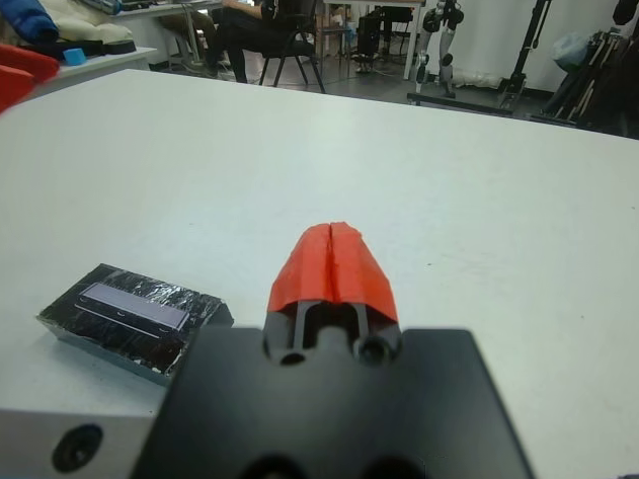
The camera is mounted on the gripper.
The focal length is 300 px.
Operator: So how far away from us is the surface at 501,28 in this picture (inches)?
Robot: 95.4 in
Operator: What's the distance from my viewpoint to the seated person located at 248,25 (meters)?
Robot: 2.250 m
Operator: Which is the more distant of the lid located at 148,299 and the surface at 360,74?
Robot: the surface at 360,74
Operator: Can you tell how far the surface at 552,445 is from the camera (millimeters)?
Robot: 145 mm
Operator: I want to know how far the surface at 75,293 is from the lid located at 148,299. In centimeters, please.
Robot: 5.3 cm
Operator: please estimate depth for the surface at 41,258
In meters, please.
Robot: 0.267 m
